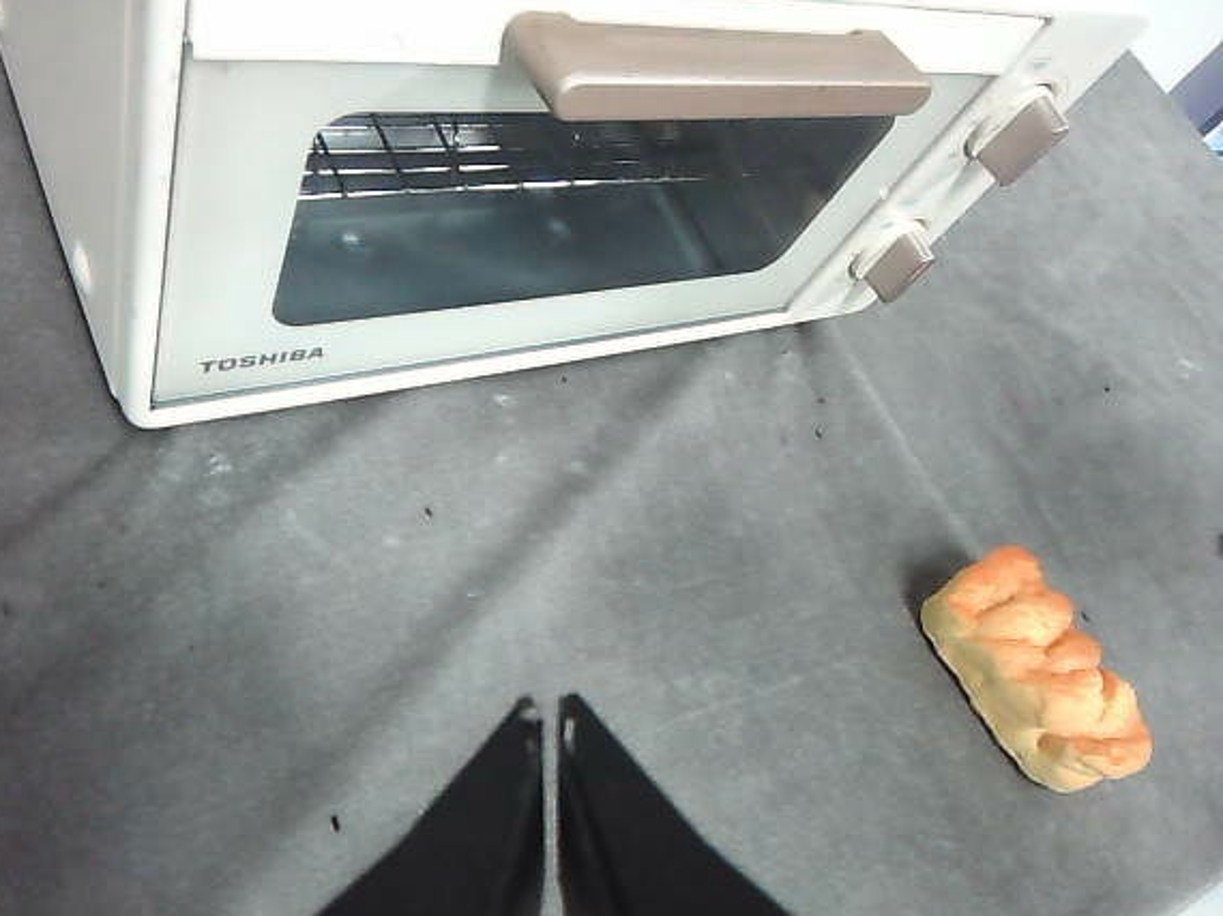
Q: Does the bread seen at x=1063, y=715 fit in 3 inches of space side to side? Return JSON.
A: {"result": true}
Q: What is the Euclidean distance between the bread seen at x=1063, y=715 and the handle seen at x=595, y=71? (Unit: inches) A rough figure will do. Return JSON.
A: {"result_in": 13}
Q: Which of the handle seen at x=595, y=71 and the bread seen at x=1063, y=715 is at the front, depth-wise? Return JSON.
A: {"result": "handle"}
